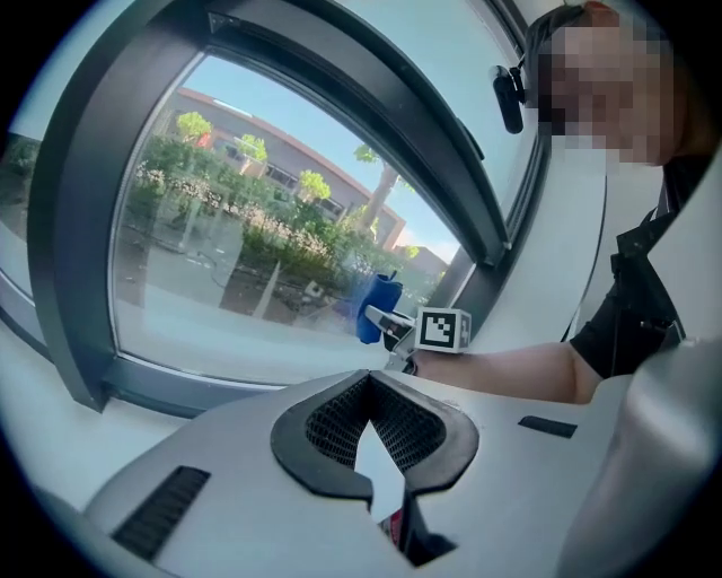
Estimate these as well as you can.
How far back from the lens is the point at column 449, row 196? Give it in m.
0.315m
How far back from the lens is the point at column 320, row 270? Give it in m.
0.354m
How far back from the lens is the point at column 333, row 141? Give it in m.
0.238m
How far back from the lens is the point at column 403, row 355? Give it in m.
0.269m
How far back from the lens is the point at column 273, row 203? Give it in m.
0.251m
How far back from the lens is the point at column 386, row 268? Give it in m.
0.433m
